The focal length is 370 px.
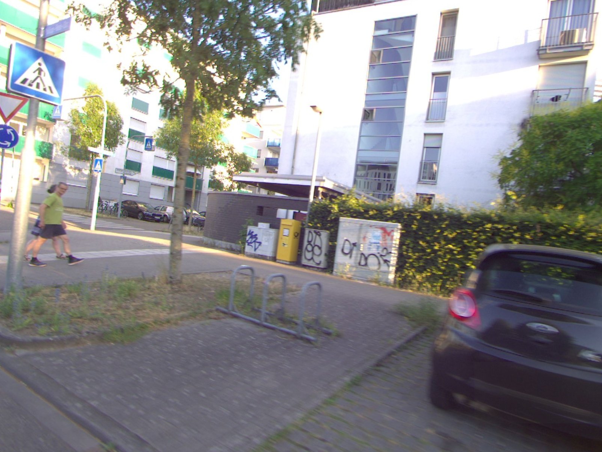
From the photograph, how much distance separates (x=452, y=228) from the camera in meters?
8.56

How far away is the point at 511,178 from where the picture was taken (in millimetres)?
11041

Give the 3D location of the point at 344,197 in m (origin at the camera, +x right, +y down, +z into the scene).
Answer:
(1.29, -0.82, 10.88)

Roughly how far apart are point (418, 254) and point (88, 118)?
1035 inches

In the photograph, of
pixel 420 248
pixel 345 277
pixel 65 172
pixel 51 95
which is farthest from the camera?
pixel 65 172

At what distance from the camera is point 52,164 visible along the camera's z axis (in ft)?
103

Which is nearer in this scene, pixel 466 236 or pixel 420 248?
pixel 466 236

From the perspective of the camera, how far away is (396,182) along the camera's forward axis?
2033cm

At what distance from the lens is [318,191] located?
12635 millimetres

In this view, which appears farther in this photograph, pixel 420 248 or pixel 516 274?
pixel 420 248

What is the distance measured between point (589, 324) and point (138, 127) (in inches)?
1588

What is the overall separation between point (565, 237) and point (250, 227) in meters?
8.56

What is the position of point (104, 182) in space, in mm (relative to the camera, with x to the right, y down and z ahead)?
(-17702, -3787, 34967)

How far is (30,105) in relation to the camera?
2900 centimetres

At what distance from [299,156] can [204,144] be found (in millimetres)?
5545

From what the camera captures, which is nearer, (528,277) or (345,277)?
(528,277)

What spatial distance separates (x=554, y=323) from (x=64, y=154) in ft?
107

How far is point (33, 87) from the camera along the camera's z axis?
16.7ft

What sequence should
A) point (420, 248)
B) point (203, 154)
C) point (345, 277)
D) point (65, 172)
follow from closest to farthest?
point (420, 248), point (345, 277), point (203, 154), point (65, 172)

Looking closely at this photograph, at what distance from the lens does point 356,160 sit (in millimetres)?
18923

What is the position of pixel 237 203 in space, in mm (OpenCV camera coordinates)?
(-2209, -731, 13175)

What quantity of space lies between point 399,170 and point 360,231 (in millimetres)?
9064

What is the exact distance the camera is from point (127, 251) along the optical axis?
35.1 feet
